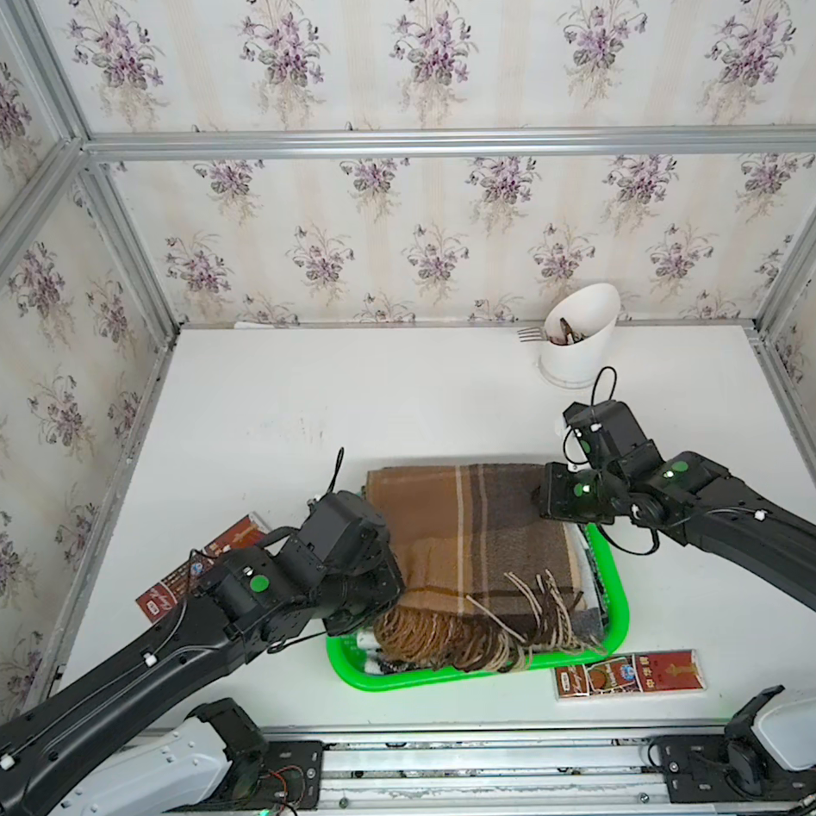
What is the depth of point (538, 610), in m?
0.75
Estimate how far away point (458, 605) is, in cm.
74.4
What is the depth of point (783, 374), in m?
1.22
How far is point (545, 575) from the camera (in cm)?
76.7
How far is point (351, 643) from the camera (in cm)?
77.0
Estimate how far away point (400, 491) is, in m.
0.85
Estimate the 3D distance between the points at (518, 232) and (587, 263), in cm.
15.5
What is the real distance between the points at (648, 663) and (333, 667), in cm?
40.4
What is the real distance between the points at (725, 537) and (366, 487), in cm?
47.1
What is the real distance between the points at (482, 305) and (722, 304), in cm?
48.1
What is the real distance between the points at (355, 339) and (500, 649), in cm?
69.5
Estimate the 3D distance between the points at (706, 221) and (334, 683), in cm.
95.0
